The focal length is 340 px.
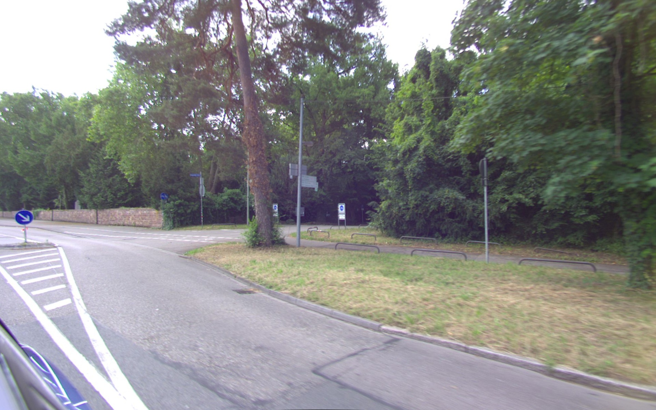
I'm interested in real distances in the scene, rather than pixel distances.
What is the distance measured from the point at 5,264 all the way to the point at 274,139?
13.0 meters

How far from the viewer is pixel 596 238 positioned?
623 inches

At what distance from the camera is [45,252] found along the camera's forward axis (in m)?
12.8

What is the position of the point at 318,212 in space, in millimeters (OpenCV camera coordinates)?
(-458, 883, 37304)

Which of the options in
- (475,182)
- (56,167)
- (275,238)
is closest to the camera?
(275,238)

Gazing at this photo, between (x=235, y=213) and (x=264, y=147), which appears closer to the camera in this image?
(x=264, y=147)

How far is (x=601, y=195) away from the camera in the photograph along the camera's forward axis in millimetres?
16419

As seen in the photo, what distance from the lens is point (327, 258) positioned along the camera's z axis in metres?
10.7

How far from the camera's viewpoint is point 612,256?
13.0 metres

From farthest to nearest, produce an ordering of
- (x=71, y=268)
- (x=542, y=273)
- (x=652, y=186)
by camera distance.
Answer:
(x=71, y=268), (x=542, y=273), (x=652, y=186)

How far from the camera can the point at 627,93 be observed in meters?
6.11

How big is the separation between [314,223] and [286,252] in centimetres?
2449

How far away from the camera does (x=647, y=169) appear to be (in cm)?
509

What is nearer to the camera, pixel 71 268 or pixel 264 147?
pixel 71 268

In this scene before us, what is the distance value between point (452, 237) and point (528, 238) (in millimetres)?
3319

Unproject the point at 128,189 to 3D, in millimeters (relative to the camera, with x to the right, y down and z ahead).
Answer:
(-21435, -1532, 37563)

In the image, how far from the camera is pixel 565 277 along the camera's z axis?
8007 millimetres

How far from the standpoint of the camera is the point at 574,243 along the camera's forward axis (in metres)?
14.9

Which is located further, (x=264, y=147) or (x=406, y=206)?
(x=406, y=206)

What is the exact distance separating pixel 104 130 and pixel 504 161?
31.8 metres

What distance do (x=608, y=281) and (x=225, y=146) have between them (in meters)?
17.2

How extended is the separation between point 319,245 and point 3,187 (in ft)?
221

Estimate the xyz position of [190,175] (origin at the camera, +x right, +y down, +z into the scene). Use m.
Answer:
(-11.09, -2.27, 28.53)
